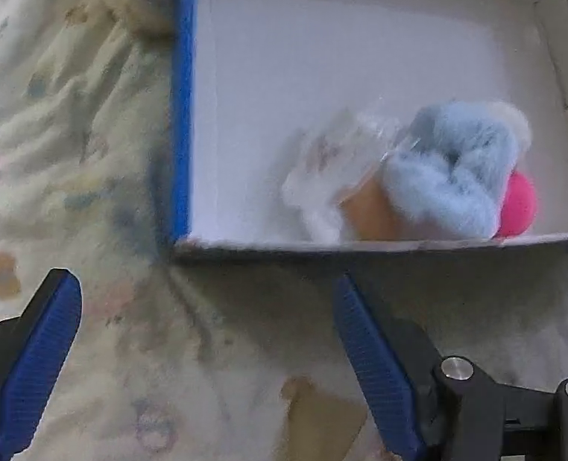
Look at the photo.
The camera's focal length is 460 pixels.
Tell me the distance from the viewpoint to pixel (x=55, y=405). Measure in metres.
about 0.199 m
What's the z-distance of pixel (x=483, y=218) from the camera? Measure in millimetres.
about 236 mm
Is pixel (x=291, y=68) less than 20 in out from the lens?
yep
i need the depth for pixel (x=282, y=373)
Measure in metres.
about 0.234 m
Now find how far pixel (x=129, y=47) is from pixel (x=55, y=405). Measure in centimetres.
about 23.3 cm
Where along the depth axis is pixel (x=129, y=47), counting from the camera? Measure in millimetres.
about 282 mm
